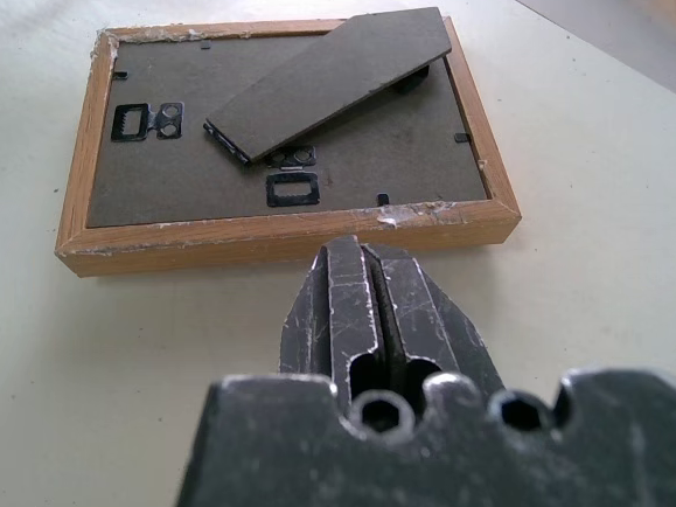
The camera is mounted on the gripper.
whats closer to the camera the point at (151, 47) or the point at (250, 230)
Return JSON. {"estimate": "point at (250, 230)"}
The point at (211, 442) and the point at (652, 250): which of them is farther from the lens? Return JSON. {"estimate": "point at (652, 250)"}
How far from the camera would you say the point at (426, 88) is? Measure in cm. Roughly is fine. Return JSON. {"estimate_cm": 20}
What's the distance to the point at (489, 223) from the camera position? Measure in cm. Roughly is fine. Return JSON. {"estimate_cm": 17}
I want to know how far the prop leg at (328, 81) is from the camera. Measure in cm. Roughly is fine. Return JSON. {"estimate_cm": 18}
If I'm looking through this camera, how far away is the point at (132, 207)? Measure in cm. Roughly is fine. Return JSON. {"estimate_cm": 15}
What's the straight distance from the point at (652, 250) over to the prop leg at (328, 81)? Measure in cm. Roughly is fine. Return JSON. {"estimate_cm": 14}
